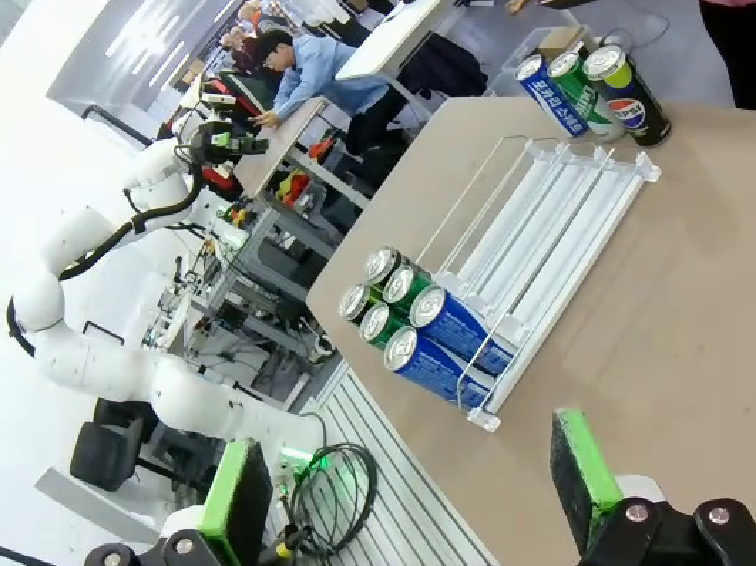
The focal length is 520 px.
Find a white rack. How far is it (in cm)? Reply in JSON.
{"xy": [526, 251], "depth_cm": 69.4}
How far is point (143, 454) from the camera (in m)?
3.129
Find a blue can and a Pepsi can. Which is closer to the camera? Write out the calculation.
Blue can: pixel (533, 77), depth ≈ 67.5 cm
Pepsi can: pixel (412, 354), depth ≈ 52.7 cm
Compare the depths: 52.7 < 67.5
Closer: Pepsi can
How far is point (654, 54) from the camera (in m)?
2.159
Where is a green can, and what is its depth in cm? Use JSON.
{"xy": [564, 70], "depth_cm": 63.1}
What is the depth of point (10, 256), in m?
2.576
